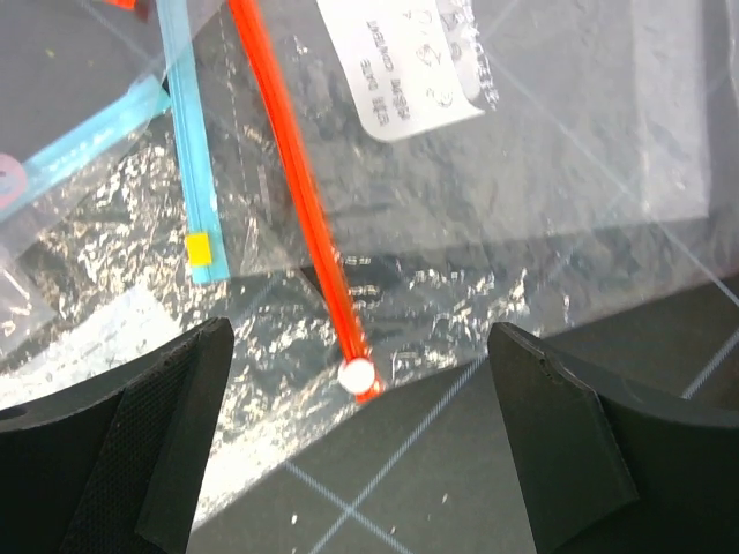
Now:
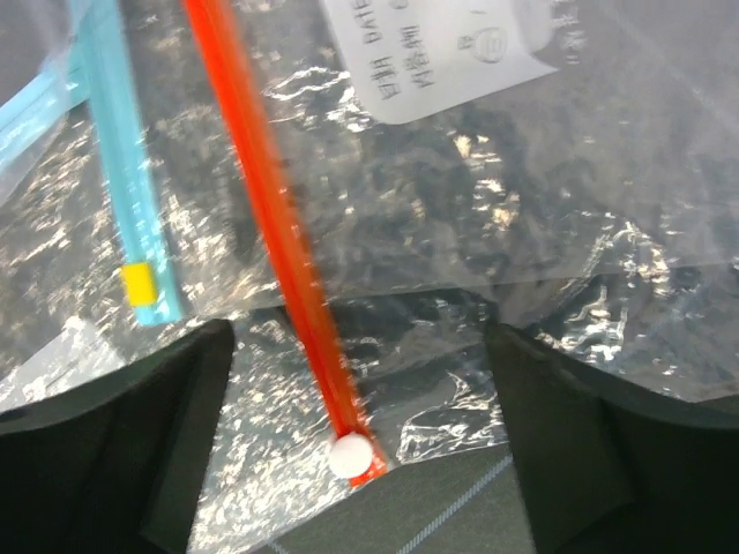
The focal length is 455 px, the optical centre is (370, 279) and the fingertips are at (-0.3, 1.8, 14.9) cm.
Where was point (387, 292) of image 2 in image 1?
[383, 254]
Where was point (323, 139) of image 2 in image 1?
[339, 149]
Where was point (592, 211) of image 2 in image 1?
[509, 199]
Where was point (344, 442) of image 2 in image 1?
[352, 366]
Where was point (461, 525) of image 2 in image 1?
[436, 430]
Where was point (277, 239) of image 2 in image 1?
[308, 215]
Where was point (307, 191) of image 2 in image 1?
[328, 182]
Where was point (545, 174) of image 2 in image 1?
[479, 176]
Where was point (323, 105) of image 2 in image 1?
[339, 127]
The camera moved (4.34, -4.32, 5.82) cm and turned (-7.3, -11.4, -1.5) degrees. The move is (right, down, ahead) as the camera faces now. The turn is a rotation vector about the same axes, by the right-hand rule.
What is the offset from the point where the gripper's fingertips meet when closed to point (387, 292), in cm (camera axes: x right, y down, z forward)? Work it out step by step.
Same point in image 1: (383, 254)
Lens distortion: small
Corrected for the turn = (383, 254) rotated by (7.3, 11.4, 1.5) degrees = (478, 195)
Shift in y = 195 − 292 = -97 px
Pixels from centre = 195 − 279 = -84 px
Depth = (focal length × move down − pixels from centre × move ahead) / shift = (455 × (-4.32) − (-84) × 5.82) / (-97) = (-1965.6 − (-488.88)) / (-97) = -1476.72 / (-97) = 15.2 cm
Right of the camera = (x − centre x) × depth / focal length = (387 − 370) × 15.2 / 455 = 0.6 cm
Down from the camera = (y − centre y) × depth / focal length = (292 − 279) × 15.2 / 455 = 0.4 cm
From the fingertips = (right, down, depth) − fingertips = (0.6, 0.4, 15.2) − (-0.3, 1.8, 14.9) = (0.9, -1.4, 0.3) cm
If I closed now, would that point be between the fingertips? maybe
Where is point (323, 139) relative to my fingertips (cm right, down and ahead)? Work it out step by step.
Same point in image 1: (339, 149)
Lens distortion: small
Corrected for the turn = (339, 149) rotated by (7.3, 11.4, 1.5) degrees = (435, 83)
Shift in x = 435 − 323 = 112 px
Pixels from centre = 435 − 370 = 65 px
Depth = (focal length × move right − pixels from centre × move ahead) / shift = (455 × 4.34 − 65 × 5.82) / 112 = (1974.7 − 378.3) / 112 = 1596.4 / 112 = 14.3 cm
Right of the camera = (x − centre x) × depth / focal length = (323 − 370) × 14.3 / 455 = -1.5 cm
Down from the camera = (y − centre y) × depth / focal length = (139 − 279) × 14.3 / 455 = -4.4 cm
From the fingertips = (right, down, depth) − fingertips = (-1.5, -4.4, 14.3) − (-0.3, 1.8, 14.9) = (-1.2, -6.2, -0.6) cm
If I closed now, would that point be between the fingertips? no
